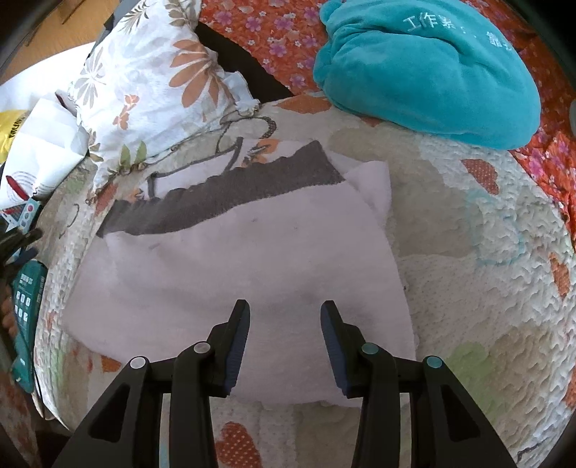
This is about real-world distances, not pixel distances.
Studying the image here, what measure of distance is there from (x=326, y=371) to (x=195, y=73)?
1.433 feet

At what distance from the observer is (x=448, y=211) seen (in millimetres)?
174

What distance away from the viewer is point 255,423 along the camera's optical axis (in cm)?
12.5

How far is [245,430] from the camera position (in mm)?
123

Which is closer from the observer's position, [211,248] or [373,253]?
[373,253]

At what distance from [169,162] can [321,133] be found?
0.855 feet

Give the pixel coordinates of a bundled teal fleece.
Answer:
[428,68]

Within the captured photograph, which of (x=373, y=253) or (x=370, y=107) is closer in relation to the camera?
(x=373, y=253)

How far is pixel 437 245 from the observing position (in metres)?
0.163

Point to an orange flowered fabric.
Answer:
(281, 40)

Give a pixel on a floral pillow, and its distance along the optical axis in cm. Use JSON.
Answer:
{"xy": [151, 90], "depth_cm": 26.5}

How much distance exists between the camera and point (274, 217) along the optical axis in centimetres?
17.7

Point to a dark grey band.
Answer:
(230, 191)

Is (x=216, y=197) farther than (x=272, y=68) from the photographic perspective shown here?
No

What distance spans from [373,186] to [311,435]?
8.14 inches

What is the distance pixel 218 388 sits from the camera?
60mm

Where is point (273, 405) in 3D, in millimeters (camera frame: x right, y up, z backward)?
(-8, -115, -131)

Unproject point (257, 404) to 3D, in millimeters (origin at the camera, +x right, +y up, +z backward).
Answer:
(-20, -116, -134)

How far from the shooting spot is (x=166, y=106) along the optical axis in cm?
29.2

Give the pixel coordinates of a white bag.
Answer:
(40, 158)

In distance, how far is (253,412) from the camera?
130 mm

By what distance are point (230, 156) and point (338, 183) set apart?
0.167m

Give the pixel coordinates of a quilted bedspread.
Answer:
[479,274]
